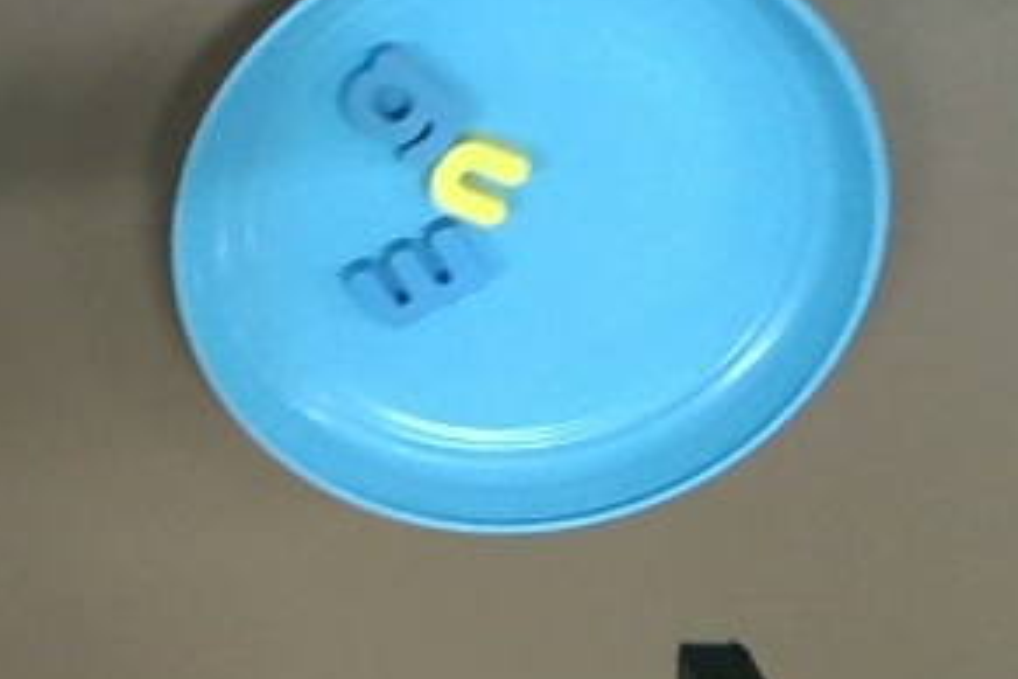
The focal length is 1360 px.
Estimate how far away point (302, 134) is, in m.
0.377
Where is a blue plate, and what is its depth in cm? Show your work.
Pixel: (540, 201)
Edges: (176, 220), (886, 220)
Size in the image = 886 - 176 = 710 px
Actual size ≈ 19.5 cm
Distance from the camera = focal length · actual size / size in the image = 1360 · 19.5 / 710 = 37.4 cm
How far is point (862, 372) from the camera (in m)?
0.427
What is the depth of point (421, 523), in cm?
41.5
